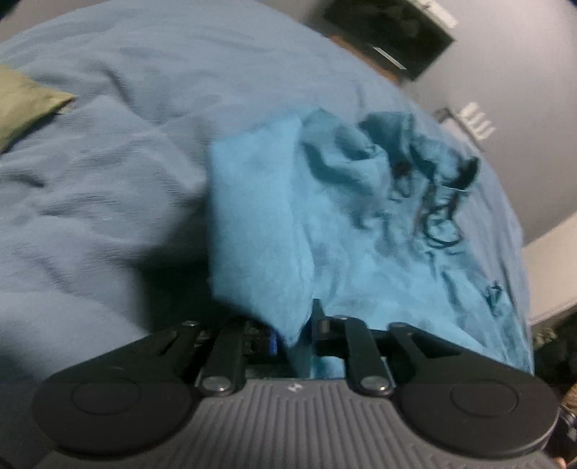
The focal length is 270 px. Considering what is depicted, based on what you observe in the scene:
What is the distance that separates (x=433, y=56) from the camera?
1410mm

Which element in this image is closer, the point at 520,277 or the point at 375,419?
the point at 375,419

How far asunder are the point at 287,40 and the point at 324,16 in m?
1.295

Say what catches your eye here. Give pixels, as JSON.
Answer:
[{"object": "garment", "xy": [325, 224]}, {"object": "blue blanket", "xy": [107, 181]}]

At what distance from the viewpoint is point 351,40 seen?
1.558m

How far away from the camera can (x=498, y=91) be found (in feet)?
4.673

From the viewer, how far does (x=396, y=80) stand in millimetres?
1674

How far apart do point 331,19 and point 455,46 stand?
0.959 metres

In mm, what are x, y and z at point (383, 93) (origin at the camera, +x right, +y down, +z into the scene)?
(315, -497, 790)

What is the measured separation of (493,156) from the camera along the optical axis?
5.952 ft

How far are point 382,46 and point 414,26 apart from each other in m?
0.306

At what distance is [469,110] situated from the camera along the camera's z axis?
64.97 inches

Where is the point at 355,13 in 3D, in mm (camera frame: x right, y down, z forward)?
(446, -1586, 1357)

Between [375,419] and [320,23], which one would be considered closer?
[375,419]

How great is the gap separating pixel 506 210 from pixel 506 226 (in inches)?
4.51

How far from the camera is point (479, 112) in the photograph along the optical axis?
1.623m

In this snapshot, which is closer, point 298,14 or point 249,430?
point 249,430

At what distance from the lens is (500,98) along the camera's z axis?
145.5 centimetres
